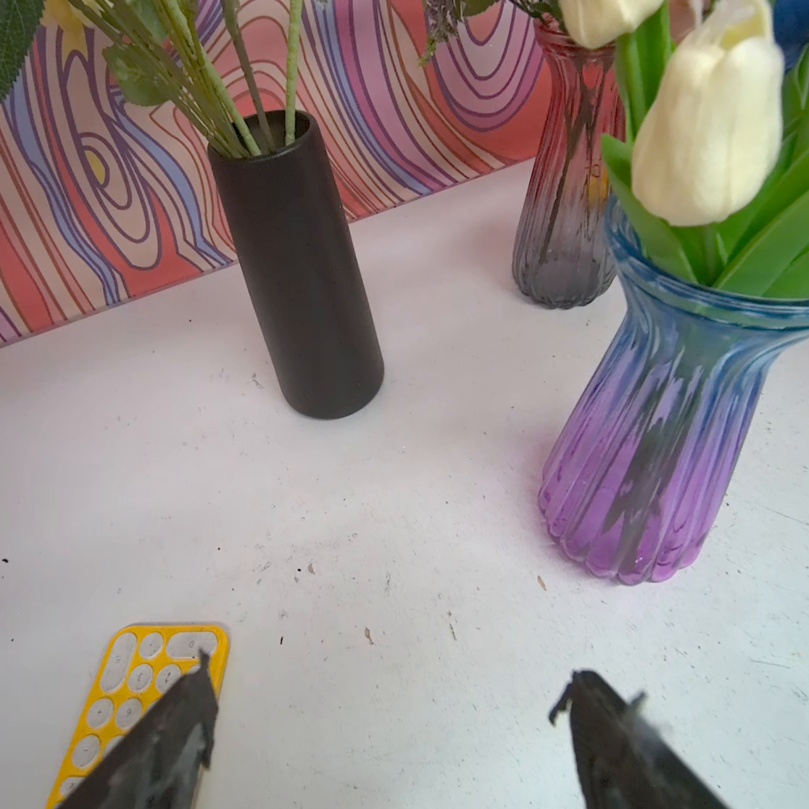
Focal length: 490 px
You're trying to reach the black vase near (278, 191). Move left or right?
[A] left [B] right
A
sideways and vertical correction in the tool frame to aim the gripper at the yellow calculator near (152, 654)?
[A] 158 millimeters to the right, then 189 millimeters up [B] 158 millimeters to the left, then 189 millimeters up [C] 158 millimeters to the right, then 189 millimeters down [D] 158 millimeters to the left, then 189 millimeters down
D
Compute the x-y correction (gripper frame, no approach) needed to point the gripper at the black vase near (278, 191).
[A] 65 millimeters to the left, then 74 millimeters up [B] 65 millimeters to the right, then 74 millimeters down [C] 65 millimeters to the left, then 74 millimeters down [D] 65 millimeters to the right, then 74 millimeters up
A
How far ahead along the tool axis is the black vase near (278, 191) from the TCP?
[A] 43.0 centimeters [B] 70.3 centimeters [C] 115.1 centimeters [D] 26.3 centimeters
D
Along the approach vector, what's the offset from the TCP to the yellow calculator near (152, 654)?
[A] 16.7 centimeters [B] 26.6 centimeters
A
